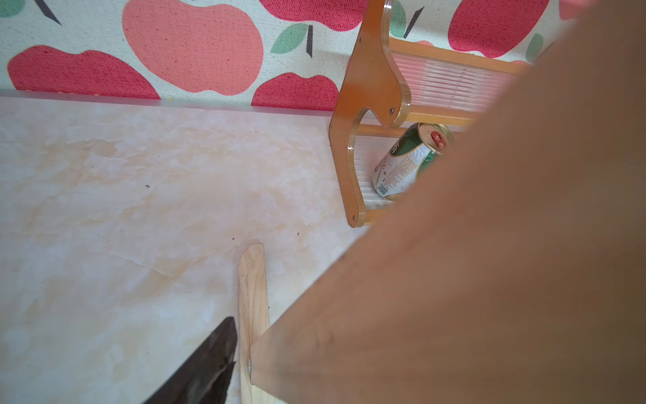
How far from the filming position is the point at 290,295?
0.854 feet

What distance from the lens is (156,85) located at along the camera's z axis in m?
0.37

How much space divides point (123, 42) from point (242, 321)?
391 mm

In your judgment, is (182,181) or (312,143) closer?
(182,181)

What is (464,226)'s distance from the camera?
0.134ft

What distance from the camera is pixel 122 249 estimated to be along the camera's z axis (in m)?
0.25

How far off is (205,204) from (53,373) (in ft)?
0.60

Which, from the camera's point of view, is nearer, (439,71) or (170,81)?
(439,71)

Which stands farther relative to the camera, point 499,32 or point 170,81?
point 499,32

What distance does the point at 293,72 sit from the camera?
1.317ft

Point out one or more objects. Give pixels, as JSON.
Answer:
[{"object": "blurred post", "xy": [455, 279]}]

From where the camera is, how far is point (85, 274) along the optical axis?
0.744 feet

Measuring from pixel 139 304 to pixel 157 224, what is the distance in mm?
83

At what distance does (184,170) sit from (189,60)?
0.17 meters

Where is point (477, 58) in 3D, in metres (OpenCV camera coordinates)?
(0.232, -0.191, 0.329)

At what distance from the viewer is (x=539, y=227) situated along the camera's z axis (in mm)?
34

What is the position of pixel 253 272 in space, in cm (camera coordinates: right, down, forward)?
(-7.5, 8.0, 25.8)

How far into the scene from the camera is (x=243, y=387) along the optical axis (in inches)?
8.15
